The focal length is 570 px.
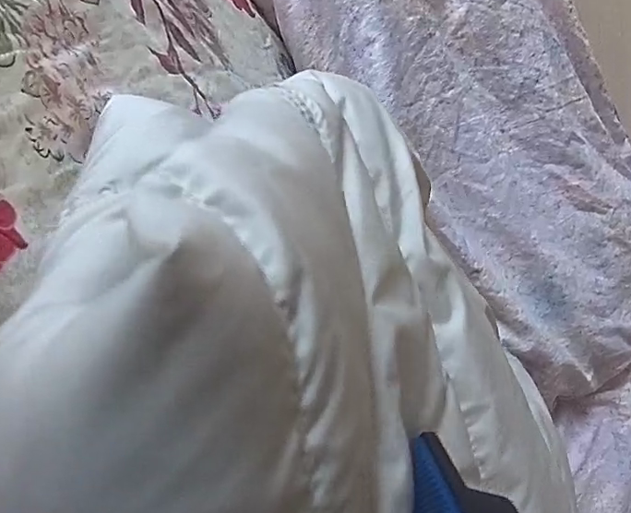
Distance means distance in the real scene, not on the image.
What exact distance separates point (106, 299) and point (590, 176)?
1.794 feet

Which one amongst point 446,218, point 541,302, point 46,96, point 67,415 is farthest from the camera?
point 541,302

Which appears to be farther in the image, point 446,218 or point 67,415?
point 446,218

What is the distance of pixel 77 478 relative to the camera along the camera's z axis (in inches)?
2.62

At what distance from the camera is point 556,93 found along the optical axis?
49.7 centimetres

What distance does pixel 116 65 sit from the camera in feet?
0.694

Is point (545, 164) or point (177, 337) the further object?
point (545, 164)

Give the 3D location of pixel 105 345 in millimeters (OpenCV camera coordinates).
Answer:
(-28, 12, 72)

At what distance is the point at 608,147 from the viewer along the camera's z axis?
21.30 inches

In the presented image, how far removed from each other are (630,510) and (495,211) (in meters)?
0.456

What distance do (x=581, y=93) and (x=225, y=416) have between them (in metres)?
0.559

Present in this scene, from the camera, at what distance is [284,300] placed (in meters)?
0.098

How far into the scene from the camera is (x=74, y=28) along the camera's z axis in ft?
0.627

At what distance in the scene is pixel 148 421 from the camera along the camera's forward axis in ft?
0.240

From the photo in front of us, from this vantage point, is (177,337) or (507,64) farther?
(507,64)

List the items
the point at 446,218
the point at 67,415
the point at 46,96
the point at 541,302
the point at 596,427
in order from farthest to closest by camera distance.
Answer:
1. the point at 596,427
2. the point at 541,302
3. the point at 446,218
4. the point at 46,96
5. the point at 67,415

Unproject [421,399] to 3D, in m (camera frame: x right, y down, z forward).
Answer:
(0.025, 0.033, 0.130)

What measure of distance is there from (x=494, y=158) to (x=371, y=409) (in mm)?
440

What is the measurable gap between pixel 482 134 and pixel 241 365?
46.8cm

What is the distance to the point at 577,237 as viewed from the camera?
0.533m

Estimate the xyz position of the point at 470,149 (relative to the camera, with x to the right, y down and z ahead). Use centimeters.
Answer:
(14.2, -9.8, 49.9)

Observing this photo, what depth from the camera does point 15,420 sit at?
6.5cm

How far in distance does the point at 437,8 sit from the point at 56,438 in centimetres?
50.7
